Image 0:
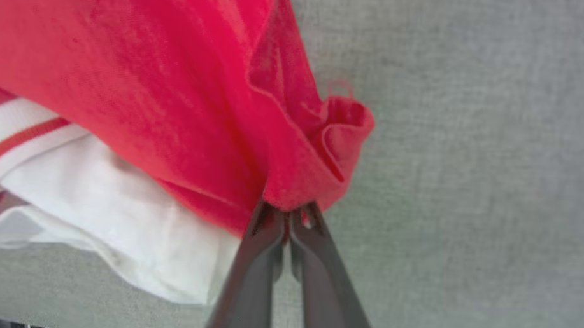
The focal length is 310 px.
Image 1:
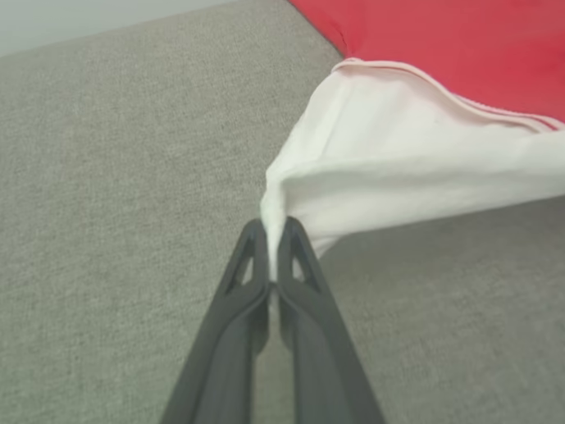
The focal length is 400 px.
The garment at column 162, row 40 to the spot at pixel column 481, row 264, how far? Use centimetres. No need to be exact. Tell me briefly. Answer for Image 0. Around 15 centimetres.
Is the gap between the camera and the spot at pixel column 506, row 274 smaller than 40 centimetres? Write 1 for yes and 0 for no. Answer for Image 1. 1
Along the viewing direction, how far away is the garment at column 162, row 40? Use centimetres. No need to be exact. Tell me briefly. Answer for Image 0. 11 centimetres.
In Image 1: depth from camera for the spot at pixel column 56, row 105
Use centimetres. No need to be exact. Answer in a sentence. It's about 26 centimetres away.
